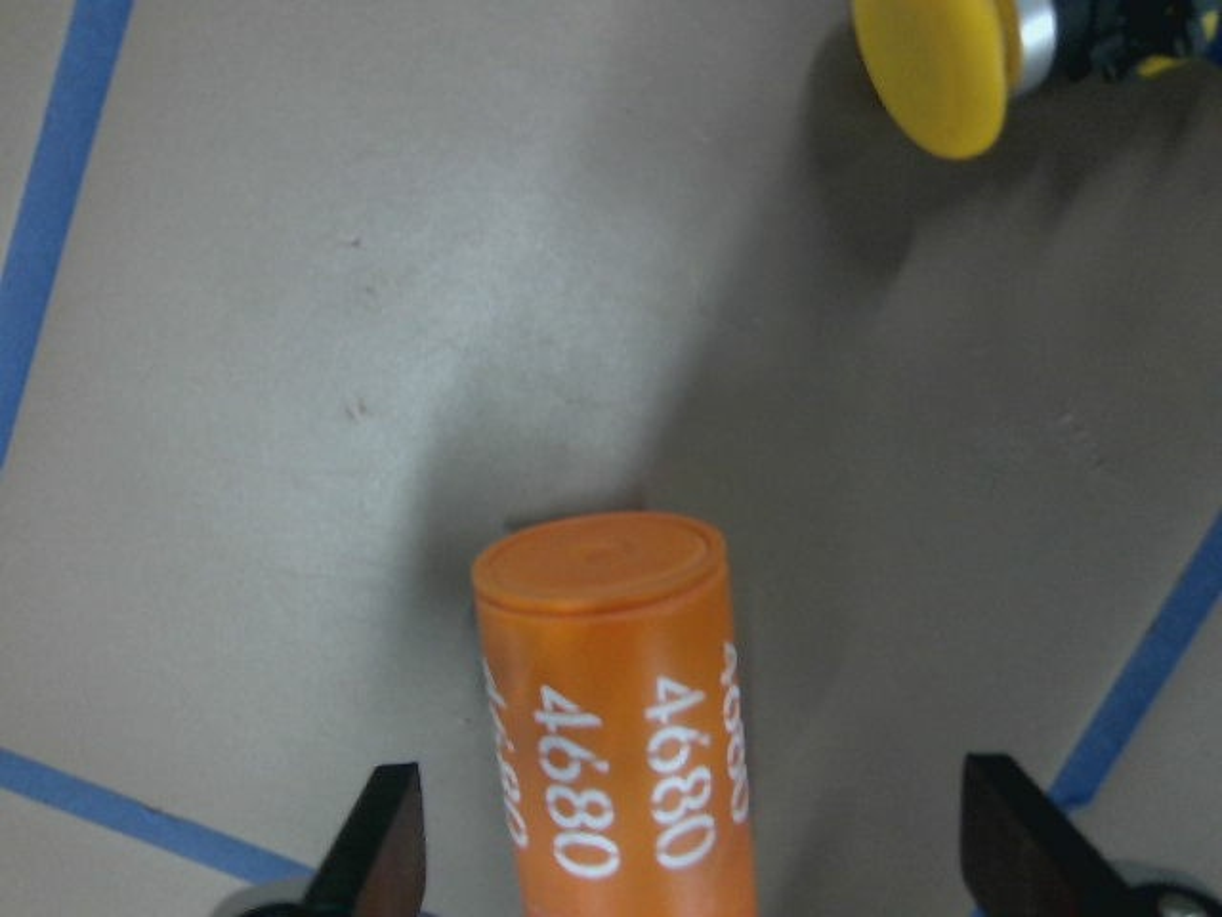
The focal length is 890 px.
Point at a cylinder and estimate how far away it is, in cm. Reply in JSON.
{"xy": [604, 610], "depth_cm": 14.6}
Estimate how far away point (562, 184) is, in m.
0.17
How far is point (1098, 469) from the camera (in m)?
0.18
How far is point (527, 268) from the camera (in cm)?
17.1
